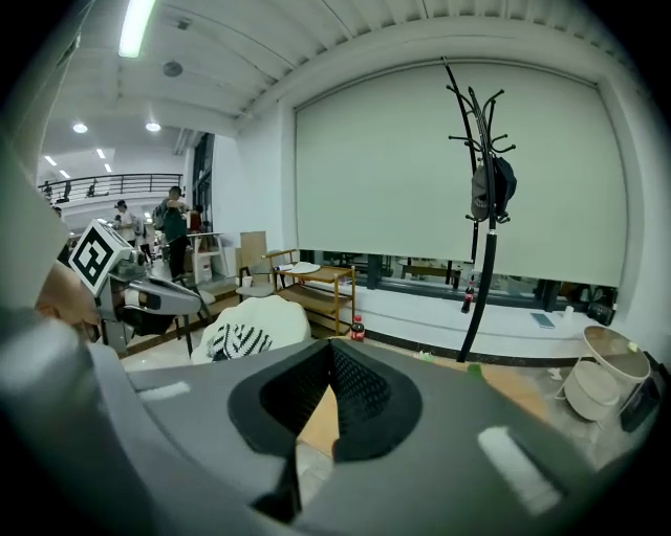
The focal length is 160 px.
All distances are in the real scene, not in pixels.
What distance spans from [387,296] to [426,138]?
1.35 meters

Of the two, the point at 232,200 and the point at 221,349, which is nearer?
the point at 221,349

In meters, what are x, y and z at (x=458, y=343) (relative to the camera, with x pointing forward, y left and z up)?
(0.902, -0.922, -0.615)

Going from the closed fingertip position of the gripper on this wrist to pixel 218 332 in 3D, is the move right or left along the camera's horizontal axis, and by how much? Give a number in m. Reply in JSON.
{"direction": "left", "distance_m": 0.757}

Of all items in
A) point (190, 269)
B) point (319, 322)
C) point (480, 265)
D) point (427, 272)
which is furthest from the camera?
point (190, 269)

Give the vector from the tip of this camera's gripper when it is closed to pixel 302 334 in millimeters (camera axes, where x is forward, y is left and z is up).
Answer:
(766, 168, -384)

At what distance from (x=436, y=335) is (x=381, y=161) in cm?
144.5

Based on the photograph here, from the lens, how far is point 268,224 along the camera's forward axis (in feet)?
5.81

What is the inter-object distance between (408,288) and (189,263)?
3.53 metres

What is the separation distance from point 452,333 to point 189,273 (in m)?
3.81

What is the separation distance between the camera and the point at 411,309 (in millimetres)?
1126

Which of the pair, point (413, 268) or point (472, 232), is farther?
point (413, 268)

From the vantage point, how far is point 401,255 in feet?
4.07

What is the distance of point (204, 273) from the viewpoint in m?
2.11

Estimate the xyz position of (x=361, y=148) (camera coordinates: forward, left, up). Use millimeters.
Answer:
(1240, -257, 1002)

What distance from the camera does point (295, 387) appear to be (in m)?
0.07

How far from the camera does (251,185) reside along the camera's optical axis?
6.126 feet

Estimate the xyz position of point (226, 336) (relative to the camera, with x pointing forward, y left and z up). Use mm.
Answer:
(849, 673, -490)

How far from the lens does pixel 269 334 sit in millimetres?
1004

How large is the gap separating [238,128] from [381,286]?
9.854 feet

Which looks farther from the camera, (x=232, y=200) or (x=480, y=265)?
(x=232, y=200)

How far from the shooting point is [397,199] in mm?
1173

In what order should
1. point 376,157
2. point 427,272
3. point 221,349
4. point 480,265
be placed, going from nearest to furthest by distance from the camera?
point 221,349, point 480,265, point 376,157, point 427,272

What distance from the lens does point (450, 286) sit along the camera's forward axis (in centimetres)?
135.4

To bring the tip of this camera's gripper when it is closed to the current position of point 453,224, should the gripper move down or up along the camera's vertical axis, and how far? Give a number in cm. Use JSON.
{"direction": "up", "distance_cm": 31.2}

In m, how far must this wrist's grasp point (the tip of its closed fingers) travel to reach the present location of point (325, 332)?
1.36

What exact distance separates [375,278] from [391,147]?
1.17 m
